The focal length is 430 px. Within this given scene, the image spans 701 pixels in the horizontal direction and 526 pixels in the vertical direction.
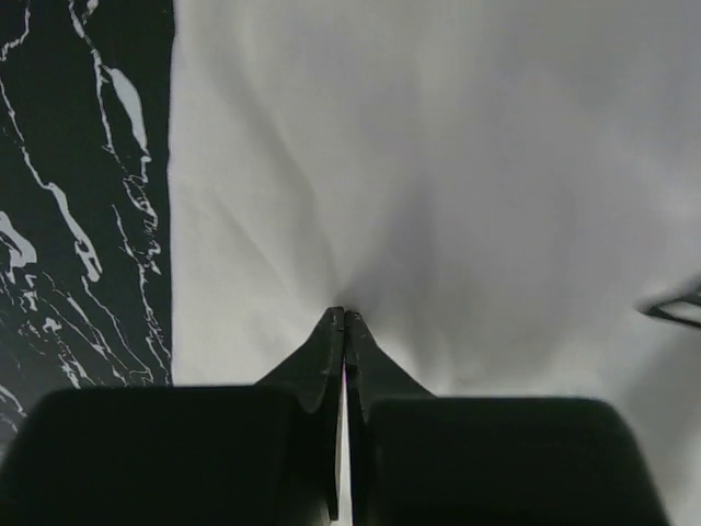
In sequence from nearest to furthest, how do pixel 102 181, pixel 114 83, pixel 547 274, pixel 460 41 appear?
pixel 460 41 < pixel 547 274 < pixel 114 83 < pixel 102 181

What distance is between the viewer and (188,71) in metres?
0.126

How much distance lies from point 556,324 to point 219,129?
0.387ft

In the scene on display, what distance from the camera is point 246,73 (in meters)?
0.119

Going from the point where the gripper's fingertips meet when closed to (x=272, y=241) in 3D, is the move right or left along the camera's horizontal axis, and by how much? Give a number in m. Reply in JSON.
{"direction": "left", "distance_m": 0.026}

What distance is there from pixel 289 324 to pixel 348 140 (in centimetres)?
7.9

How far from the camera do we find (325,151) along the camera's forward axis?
123 mm

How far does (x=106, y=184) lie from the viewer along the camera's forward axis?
167 millimetres

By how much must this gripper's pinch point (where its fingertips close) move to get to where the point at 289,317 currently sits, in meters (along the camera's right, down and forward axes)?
(-0.022, 0.000, 0.017)

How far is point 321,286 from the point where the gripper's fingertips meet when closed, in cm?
1.5

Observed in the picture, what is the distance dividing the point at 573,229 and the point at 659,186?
0.067ft

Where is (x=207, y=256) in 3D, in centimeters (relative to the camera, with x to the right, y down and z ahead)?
(-5.6, -0.4, 16.7)

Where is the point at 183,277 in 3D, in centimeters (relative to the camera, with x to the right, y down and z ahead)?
(-7.1, 0.5, 18.0)

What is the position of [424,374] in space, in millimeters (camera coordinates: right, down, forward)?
(26, 38, 153)

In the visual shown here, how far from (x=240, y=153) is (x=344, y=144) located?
36mm

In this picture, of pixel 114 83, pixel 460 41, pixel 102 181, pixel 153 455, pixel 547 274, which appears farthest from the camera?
pixel 102 181

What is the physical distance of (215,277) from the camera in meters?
0.171

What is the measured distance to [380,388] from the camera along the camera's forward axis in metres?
0.084

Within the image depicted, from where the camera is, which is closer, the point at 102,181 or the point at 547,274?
the point at 547,274

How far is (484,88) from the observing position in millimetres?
100

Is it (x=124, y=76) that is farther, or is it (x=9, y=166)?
(x=9, y=166)

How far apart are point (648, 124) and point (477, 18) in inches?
1.73

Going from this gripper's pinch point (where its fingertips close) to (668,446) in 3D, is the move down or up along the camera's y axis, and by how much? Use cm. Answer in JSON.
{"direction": "down", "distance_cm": 3.6}

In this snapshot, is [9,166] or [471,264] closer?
[471,264]

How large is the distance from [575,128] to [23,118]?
0.635 ft

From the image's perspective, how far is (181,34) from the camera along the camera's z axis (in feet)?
0.394

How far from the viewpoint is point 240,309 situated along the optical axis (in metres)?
0.175
